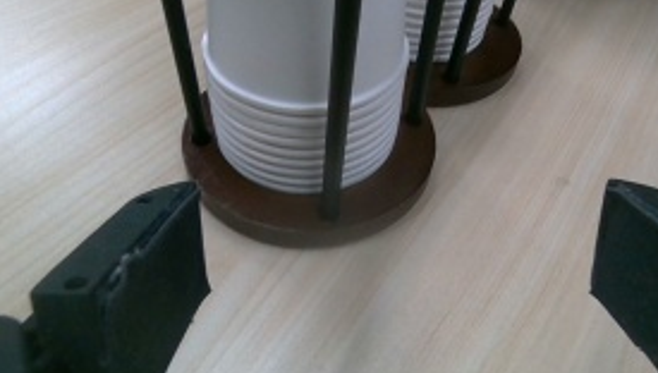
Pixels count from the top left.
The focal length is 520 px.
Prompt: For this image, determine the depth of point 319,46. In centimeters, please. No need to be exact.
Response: Somewhere near 15 centimeters.

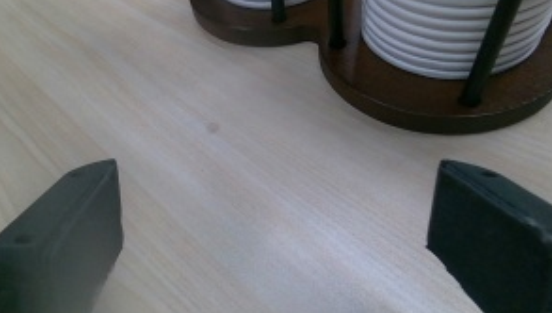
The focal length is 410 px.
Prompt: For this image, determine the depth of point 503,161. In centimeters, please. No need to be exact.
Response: Somewhere near 16 centimeters.

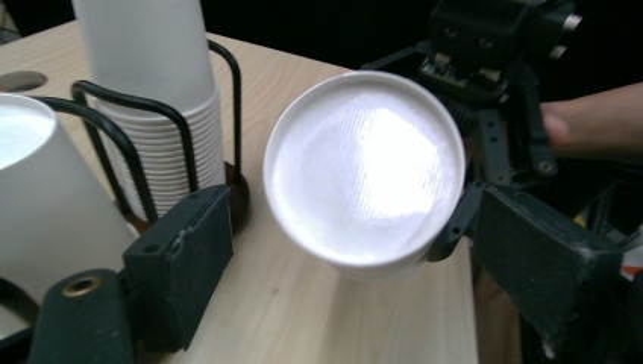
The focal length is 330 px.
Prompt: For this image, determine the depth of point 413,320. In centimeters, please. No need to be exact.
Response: Somewhere near 24 centimeters.

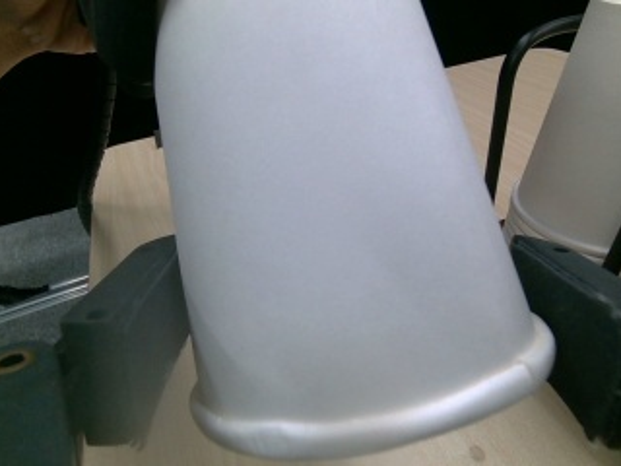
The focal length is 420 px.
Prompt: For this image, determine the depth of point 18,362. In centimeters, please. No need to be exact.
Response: Somewhere near 6 centimeters.

